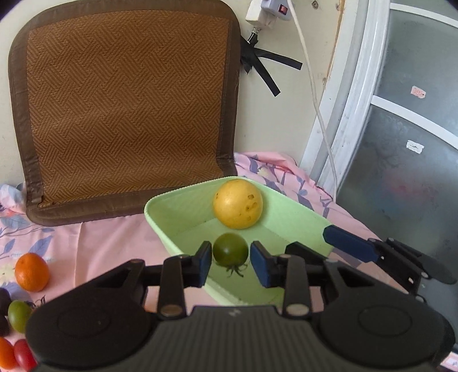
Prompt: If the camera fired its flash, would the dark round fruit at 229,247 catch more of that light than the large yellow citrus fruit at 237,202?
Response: Yes

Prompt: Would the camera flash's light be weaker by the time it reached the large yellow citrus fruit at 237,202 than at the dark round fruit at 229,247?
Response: Yes

